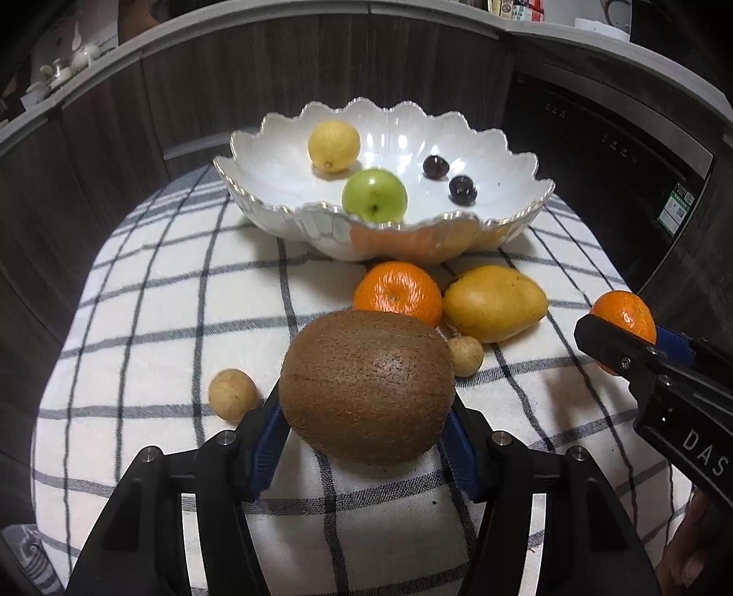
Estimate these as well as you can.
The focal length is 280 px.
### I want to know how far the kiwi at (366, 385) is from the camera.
The distance from the camera to the kiwi at (366, 385) is 3.0 inches.

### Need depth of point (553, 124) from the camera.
The depth of point (553, 124) is 16.8 inches.

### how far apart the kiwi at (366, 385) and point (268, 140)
Measured point to point, the kiwi at (366, 385) and point (268, 140) are 10.8 inches apart.

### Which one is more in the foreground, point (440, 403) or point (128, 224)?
In the comparison between point (440, 403) and point (128, 224), the closer to the camera is point (440, 403).

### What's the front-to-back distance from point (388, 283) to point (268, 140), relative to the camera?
The additional distance from the camera to point (268, 140), beyond point (388, 283), is 4.0 inches.

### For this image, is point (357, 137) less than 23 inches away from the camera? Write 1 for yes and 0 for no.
1

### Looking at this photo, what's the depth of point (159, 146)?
Measured from the camera, point (159, 146) is 21.1 inches away.

